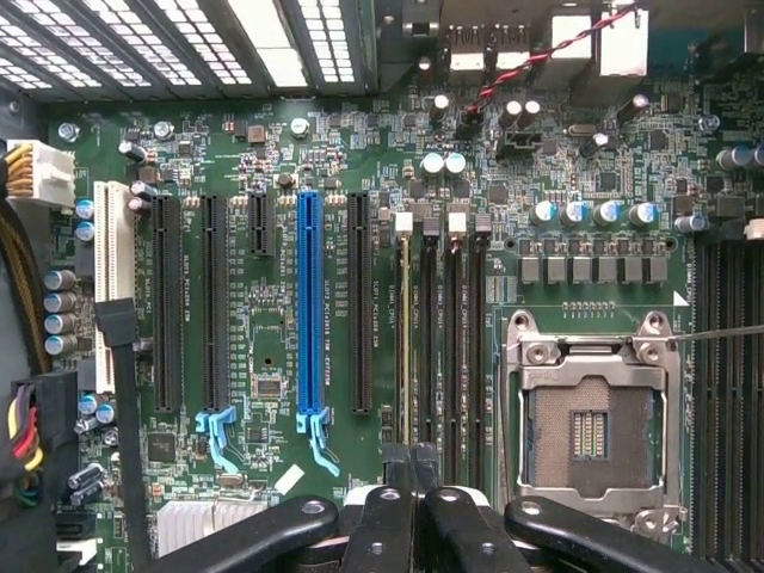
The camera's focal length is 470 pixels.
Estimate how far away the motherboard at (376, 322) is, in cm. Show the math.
True span: about 26.9 cm
Edges: (56, 335), (693, 311)
Apparent span = sqrt((693 - 56)^2 + (335 - 311)^2) = 637 px
Distance = focal length * true span / apparent span = 470 * 26.9 / 637 = 19.8 cm
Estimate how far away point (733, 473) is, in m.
0.194
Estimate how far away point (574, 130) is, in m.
0.193
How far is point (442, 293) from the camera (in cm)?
19.7
